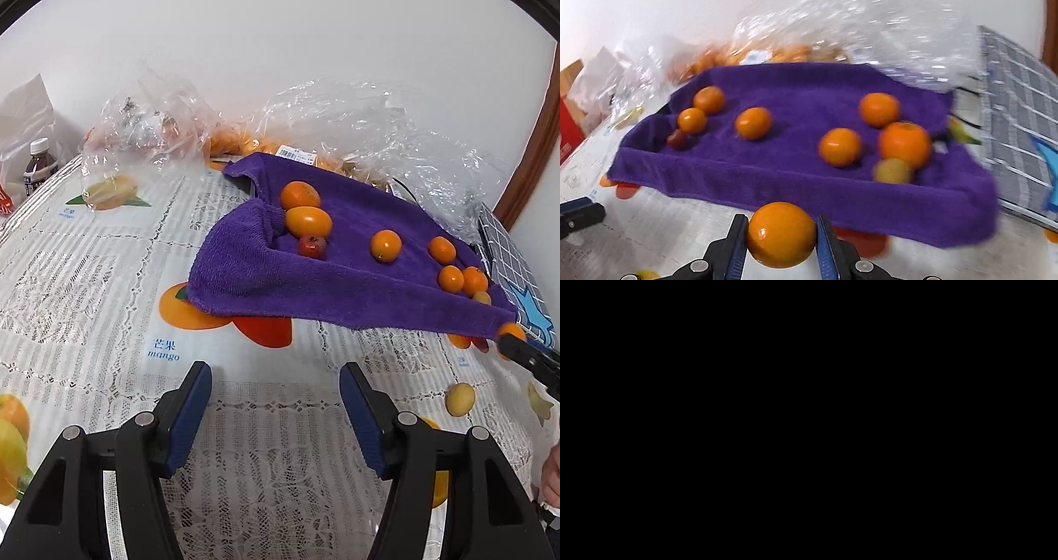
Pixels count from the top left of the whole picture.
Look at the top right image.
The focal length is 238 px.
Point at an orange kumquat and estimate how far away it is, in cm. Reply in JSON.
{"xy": [781, 234], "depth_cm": 10.3}
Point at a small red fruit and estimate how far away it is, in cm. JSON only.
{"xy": [677, 140], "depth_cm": 24.5}
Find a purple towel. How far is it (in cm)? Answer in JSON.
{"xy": [797, 145], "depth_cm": 22.8}
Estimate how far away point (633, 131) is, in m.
0.243
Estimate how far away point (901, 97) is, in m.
0.247
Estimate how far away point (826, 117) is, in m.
0.255
